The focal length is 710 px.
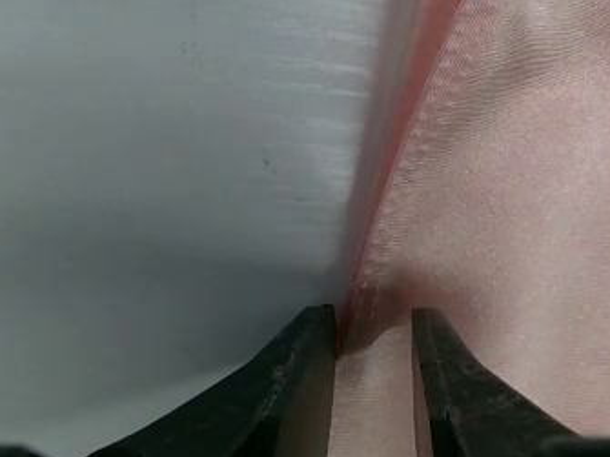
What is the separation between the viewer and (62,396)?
142 millimetres

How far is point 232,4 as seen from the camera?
0.12 metres

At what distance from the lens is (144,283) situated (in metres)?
0.14

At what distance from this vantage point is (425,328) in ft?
0.41

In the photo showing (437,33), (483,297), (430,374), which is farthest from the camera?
(483,297)

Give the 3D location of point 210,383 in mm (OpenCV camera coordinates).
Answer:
(-19, 32, 150)

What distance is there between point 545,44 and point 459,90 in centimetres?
2.0

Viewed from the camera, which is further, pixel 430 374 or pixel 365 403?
pixel 365 403

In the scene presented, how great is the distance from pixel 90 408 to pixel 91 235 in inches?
1.44

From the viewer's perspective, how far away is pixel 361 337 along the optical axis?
0.15 m

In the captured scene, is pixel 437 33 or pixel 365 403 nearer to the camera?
pixel 437 33

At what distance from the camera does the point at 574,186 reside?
0.493ft

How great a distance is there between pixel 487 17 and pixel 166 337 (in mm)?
87

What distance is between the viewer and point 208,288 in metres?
0.14

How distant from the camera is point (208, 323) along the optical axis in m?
0.14

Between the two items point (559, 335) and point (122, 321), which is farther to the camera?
point (559, 335)

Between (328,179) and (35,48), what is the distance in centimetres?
5.5

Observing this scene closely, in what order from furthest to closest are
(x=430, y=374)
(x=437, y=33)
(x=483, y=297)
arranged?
(x=483, y=297) → (x=437, y=33) → (x=430, y=374)

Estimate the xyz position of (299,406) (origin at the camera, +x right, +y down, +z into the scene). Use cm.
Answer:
(-0.1, 2.8, 11.3)

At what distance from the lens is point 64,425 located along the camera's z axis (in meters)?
0.14

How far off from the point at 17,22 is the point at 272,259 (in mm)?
60

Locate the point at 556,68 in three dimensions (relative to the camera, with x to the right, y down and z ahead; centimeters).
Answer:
(5.0, -3.2, 13.8)

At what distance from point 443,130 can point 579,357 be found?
0.239ft
